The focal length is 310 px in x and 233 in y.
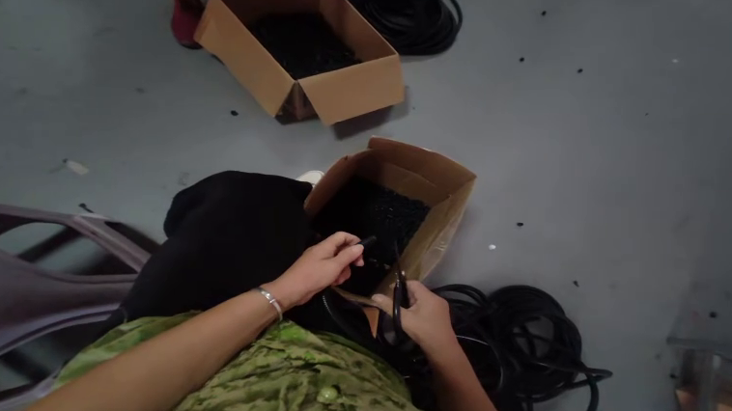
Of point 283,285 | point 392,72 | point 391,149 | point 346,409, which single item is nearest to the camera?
point 346,409

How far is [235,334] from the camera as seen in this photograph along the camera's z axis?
295 mm

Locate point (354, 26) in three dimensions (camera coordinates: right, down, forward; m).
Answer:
(-0.032, -0.713, 0.959)

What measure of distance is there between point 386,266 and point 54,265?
787 millimetres

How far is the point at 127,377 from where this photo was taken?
0.765ft

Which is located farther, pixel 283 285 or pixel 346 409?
pixel 283 285

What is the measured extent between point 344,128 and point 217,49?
0.447 metres

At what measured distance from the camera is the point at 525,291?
0.952m

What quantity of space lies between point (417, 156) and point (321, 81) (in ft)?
1.309

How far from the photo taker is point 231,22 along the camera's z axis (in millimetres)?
858

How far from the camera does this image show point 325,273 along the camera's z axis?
1.169 feet

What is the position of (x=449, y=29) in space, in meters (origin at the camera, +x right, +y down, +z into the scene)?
(0.325, -0.900, 1.215)

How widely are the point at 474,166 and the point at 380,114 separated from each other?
1.334 ft

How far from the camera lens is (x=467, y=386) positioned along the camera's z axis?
32.1 cm

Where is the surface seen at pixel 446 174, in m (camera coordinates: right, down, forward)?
(0.182, -0.091, 0.688)

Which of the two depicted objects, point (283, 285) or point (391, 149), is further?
point (391, 149)

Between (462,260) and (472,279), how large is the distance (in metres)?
0.087

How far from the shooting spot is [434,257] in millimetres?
557

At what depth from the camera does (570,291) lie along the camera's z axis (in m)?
1.040

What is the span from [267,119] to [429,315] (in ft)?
2.930

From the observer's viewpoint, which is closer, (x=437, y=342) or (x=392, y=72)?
(x=437, y=342)

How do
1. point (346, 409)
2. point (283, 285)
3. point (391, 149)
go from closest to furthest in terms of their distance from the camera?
point (346, 409)
point (283, 285)
point (391, 149)

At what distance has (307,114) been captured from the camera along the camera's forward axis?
98.0 cm
